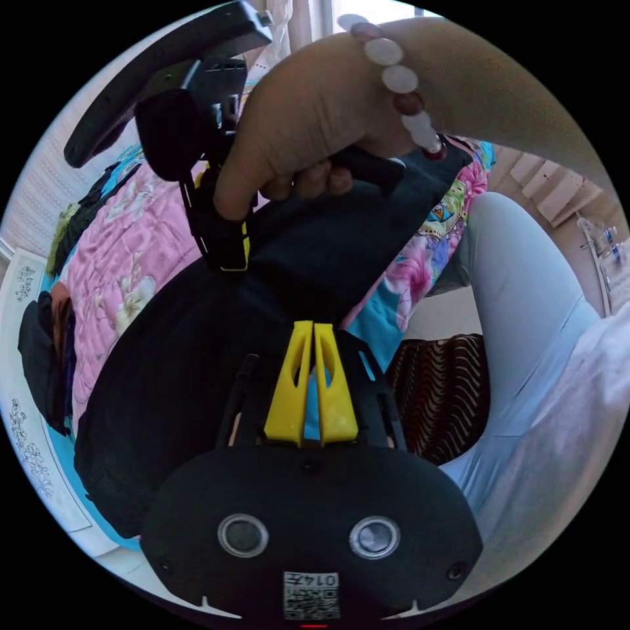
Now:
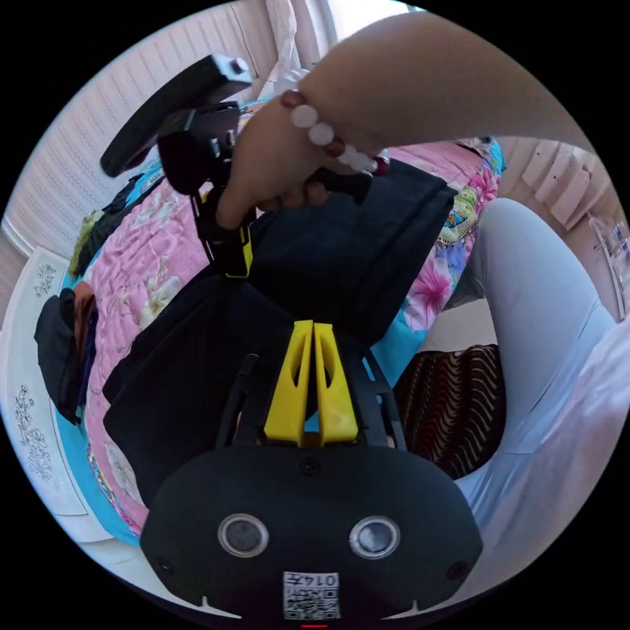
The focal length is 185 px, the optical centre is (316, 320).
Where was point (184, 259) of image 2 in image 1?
[156, 256]
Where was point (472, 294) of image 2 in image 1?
[456, 282]
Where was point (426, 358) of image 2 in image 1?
[409, 346]
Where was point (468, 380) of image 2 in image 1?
[452, 368]
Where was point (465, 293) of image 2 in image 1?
[449, 279]
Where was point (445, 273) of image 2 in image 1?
[428, 266]
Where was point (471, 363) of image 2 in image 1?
[455, 352]
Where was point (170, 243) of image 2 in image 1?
[144, 237]
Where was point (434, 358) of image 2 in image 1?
[417, 346]
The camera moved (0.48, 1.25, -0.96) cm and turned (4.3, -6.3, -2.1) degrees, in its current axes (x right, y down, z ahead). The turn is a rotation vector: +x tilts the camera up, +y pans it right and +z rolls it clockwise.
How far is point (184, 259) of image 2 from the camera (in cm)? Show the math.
In image 1: (156, 256)
Lens distortion: too large to triangulate
Depth ~ 29.0 cm
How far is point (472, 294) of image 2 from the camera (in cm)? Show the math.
In image 1: (456, 282)
Lens distortion: too large to triangulate
Depth ~ 48.1 cm
